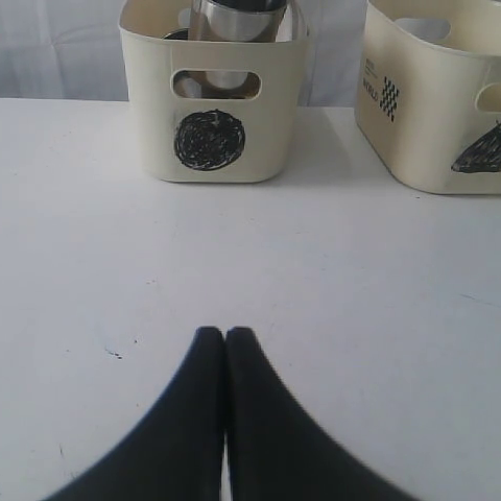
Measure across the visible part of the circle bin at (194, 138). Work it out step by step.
Actual size: about 15.7 cm
Opposite edges: (128, 91), (300, 91)
Size in the image = 300 - 128 = 172 px
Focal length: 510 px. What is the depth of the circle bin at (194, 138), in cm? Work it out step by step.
Depth = focal length * actual size / size in the image = 510 * 15.7 / 172 = 46.6 cm
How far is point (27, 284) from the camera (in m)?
0.38
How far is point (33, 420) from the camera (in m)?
0.29
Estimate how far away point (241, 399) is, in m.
0.09
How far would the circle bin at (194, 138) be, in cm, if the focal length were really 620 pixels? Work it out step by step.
Depth = focal length * actual size / size in the image = 620 * 15.7 / 172 = 56.6 cm
